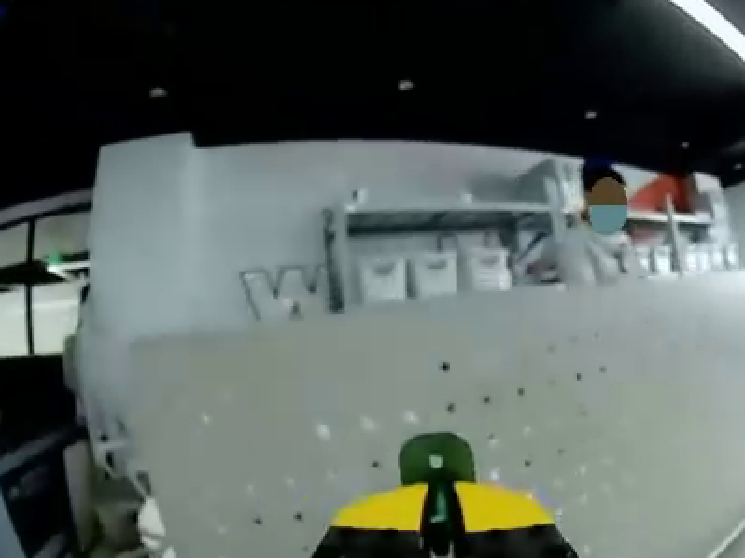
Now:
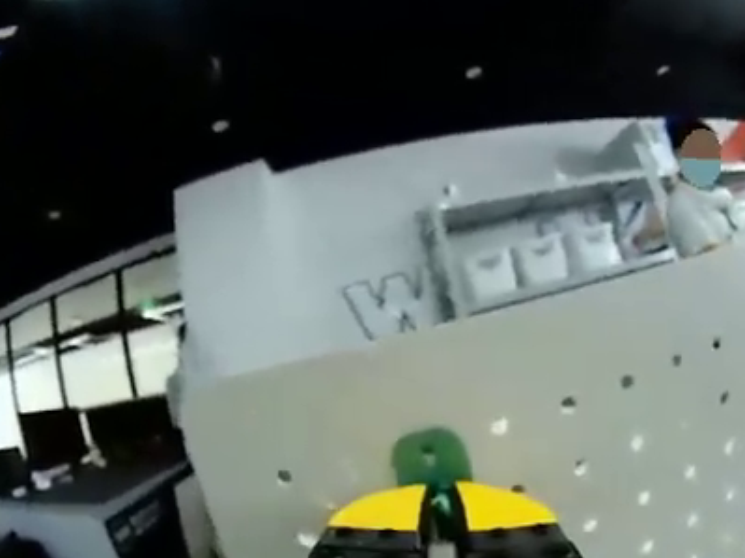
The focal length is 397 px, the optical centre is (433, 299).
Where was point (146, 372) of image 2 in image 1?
[44, 329]
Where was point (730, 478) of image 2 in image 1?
[496, 456]
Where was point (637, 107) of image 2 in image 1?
[559, 145]
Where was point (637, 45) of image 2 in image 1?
[571, 88]
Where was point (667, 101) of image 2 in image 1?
[590, 144]
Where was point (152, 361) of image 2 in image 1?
[51, 318]
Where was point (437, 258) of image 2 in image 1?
[335, 258]
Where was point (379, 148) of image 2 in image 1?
[301, 141]
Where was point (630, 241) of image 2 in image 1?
[523, 269]
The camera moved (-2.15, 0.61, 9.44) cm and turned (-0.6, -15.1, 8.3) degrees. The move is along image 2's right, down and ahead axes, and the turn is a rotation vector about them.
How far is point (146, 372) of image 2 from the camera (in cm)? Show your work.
Same point in image 1: (44, 329)
Lens distortion: too large to triangulate
Depth ≈ 283.8 cm
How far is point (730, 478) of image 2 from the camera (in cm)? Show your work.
Same point in image 1: (496, 456)
Lens distortion: too large to triangulate
Depth ≈ 13.4 cm
